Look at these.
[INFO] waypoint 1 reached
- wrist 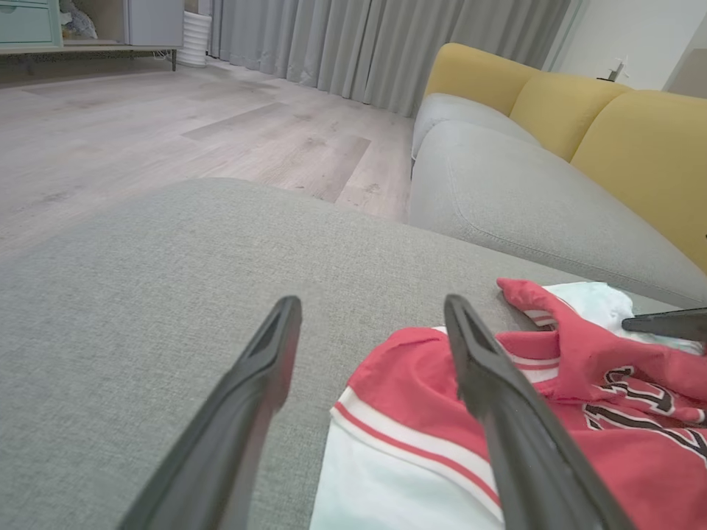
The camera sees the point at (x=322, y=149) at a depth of 6.2 ft.
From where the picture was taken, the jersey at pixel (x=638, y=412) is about 0.7 ft away.
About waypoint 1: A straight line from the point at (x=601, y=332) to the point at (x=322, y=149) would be 6.0 ft long.
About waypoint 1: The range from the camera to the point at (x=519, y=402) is 0.2 ft.
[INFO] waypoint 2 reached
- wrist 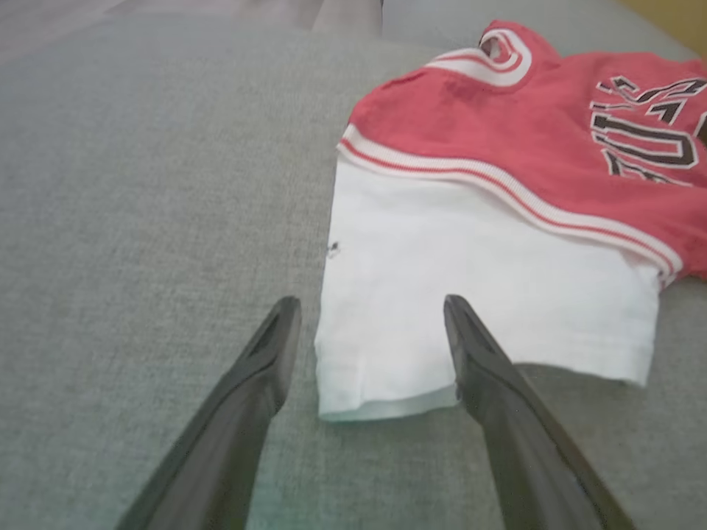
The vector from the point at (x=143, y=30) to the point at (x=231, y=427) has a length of 1.1 ft.
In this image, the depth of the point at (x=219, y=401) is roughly 0.2 ft.
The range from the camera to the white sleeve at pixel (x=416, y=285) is 0.4 ft.
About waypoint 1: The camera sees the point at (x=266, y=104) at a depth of 7.8 ft.
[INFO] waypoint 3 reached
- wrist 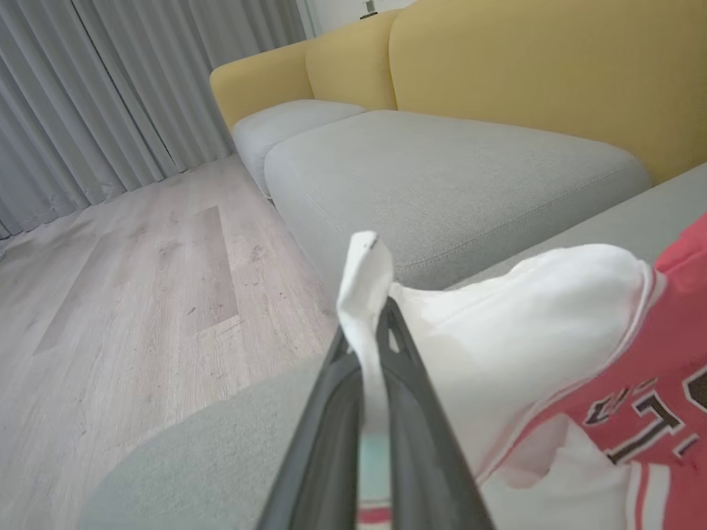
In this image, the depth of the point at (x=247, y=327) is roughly 3.5 ft.
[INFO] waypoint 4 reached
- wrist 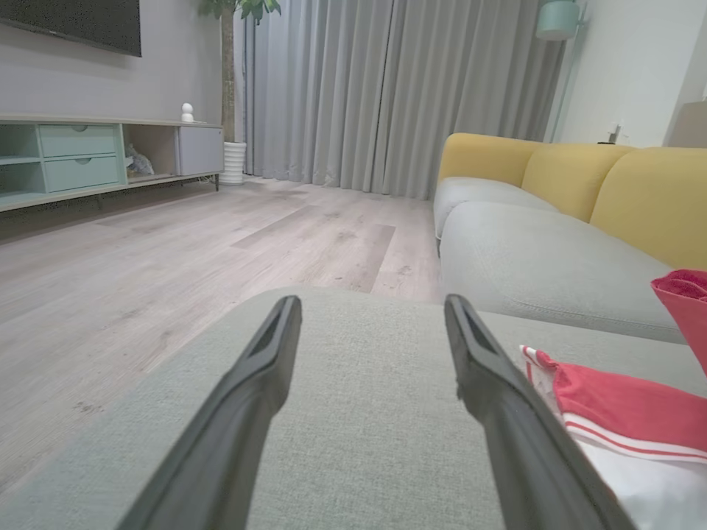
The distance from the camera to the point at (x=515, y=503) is 0.2 ft.
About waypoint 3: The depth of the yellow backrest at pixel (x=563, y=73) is 2.4 ft.
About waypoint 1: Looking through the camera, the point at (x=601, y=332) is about 0.7 ft away.
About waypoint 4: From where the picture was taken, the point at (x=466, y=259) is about 3.1 ft away.
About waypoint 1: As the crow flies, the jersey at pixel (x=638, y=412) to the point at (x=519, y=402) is 0.7 ft.
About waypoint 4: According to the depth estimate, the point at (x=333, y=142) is 12.3 ft from the camera.
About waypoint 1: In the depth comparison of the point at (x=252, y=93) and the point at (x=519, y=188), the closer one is the point at (x=519, y=188).
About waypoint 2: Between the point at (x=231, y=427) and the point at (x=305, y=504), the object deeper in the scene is the point at (x=305, y=504).
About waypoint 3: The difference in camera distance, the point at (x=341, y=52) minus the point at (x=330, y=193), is 3.4 ft.
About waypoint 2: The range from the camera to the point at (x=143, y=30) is 0.9 ft.
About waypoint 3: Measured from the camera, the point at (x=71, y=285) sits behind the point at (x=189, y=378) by 2.5 ft.
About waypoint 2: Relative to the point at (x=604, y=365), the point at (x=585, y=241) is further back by 0.1 ft.
